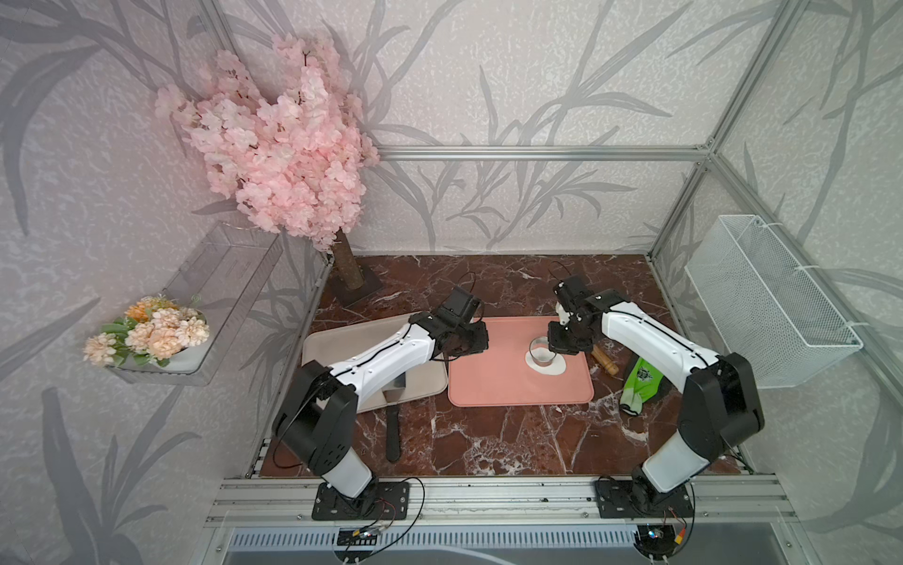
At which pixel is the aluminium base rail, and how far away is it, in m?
(238, 501), 0.766 m
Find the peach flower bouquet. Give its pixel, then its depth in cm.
(156, 330), 50.3 cm
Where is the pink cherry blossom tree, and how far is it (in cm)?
(296, 159), 70.0 cm
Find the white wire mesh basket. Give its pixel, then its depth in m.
(787, 334), 0.609 m
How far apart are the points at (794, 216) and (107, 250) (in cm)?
126.6
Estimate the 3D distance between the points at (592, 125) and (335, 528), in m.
1.14
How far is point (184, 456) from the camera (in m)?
0.68
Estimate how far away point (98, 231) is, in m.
0.52
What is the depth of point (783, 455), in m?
0.76
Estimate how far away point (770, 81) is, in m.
0.79
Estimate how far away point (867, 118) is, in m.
0.60
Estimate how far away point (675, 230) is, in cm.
115.1
